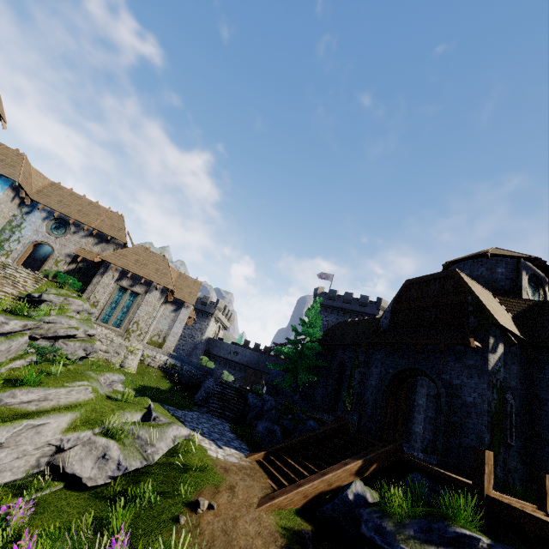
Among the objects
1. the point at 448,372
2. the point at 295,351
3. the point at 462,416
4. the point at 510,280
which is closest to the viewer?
the point at 462,416

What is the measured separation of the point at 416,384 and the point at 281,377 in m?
10.8

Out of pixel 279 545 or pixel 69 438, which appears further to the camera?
pixel 69 438

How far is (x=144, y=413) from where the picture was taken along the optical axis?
1017cm

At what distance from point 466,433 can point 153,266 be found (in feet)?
85.5

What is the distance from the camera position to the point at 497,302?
568 inches

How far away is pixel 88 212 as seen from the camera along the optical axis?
92.1ft

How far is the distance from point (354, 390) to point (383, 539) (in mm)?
14320

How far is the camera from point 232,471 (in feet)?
29.6

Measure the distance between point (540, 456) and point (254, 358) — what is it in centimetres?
3922

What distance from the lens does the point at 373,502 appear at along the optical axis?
312 inches

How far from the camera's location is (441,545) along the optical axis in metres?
6.13

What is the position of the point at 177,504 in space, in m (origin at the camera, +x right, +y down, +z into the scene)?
(-2.53, 6.04, 7.20)

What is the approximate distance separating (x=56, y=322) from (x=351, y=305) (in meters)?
37.5

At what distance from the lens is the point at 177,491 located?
7656mm

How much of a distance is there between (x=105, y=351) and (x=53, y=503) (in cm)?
1806

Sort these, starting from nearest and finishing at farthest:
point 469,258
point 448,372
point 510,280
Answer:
point 448,372, point 510,280, point 469,258

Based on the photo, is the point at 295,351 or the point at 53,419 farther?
the point at 295,351

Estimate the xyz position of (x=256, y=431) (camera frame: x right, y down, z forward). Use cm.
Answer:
(-87, 777, 1363)

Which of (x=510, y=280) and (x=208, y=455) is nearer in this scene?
(x=208, y=455)

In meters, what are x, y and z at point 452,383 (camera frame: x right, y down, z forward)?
(7.60, 4.67, 11.72)

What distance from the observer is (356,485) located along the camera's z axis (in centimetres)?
807

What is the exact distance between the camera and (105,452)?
315 inches
